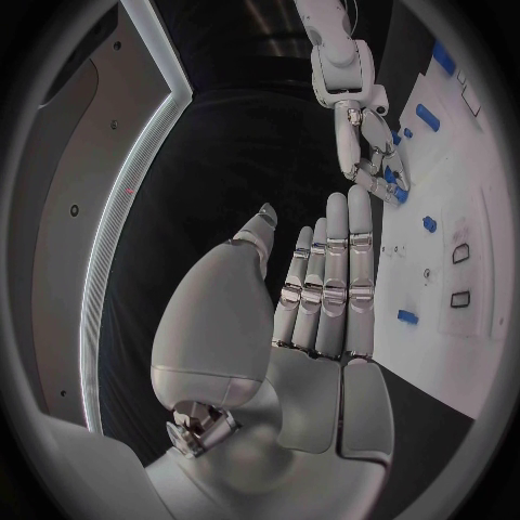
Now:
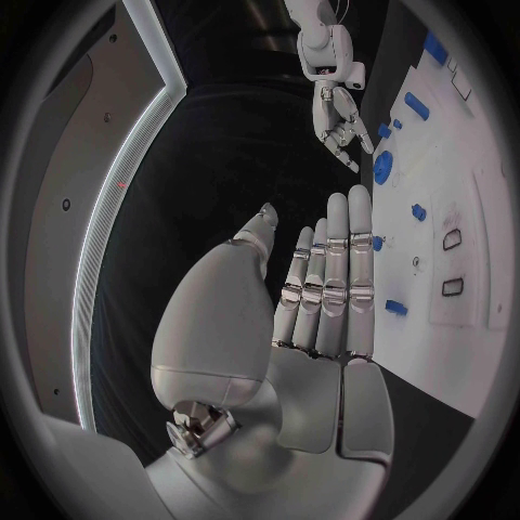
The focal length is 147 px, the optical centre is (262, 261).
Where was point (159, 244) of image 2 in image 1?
[168, 250]
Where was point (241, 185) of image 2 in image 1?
[249, 191]
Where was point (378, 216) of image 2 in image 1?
[389, 224]
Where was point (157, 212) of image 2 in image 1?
[165, 218]
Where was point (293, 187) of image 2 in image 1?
[301, 193]
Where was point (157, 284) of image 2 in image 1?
[166, 289]
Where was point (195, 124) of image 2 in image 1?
[202, 129]
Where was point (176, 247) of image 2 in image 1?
[184, 253]
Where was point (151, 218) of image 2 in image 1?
[159, 224]
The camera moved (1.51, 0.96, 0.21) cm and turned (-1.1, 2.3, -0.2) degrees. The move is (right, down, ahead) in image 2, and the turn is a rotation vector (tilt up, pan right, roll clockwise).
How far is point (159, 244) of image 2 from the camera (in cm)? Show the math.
Same point in image 1: (168, 250)
Lens distortion: too large to triangulate
Estimated depth ≈ 68.5 cm
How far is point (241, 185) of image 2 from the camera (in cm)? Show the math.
Same point in image 1: (249, 191)
Lens distortion: too large to triangulate
Estimated depth ≈ 67.2 cm
